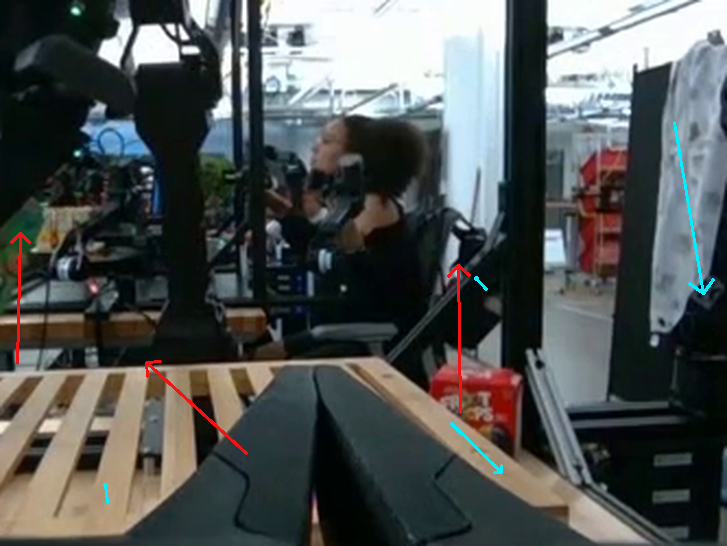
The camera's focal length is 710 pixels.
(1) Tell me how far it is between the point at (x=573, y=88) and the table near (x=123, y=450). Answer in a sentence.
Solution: That's roughly 513.6 centimeters.
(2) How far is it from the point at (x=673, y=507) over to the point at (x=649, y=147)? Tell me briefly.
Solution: Best guess: 290.3 centimeters.
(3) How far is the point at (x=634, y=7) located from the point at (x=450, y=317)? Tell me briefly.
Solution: Approximately 461.0 centimeters.
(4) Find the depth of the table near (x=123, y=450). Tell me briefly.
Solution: Estimated at 32.1 centimeters.
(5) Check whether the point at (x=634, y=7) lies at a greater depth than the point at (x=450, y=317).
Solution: Yes
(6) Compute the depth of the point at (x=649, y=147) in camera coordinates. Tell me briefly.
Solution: Somewhere near 347.2 centimeters.
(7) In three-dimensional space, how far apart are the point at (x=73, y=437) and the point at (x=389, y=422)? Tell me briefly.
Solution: Roughly 29.8 centimeters.
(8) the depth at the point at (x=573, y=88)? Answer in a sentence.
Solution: The camera is 504.8 centimeters from the point at (x=573, y=88).
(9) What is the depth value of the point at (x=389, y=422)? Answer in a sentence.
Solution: The depth is 8.6 centimeters.
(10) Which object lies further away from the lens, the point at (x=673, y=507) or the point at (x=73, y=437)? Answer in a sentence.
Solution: That would be the point at (x=673, y=507).
